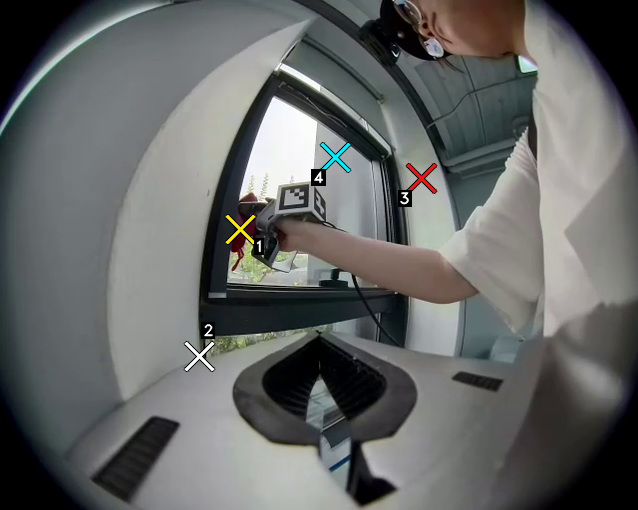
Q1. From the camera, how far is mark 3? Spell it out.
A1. Sixty-two centimetres

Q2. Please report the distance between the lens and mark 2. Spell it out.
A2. Seventeen centimetres

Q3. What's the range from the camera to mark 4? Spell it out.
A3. Sixty-five centimetres

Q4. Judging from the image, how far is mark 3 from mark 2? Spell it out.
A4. One hundred centimetres

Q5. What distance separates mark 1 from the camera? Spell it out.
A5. Twenty-nine centimetres

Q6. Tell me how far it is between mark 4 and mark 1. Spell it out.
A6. Sixty-one centimetres

